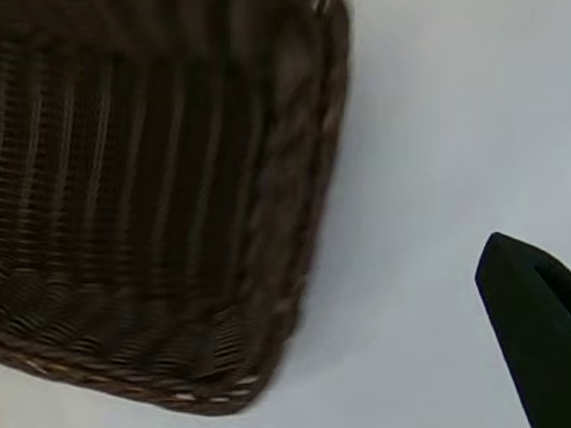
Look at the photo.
lens-to-point (438, 312) distance:
45 centimetres
camera range to point (326, 298):
45 centimetres
3D dist point (544, 369) to point (50, 422):
41 centimetres
closer to viewer point (257, 391) vs point (237, 305):
Point (257, 391)
point (50, 422) distance from viewpoint:
46 centimetres
point (544, 369) depth value:
11 centimetres
viewer distance to point (427, 69):
45 centimetres
est. distance point (427, 69) to point (257, 391):
21 centimetres
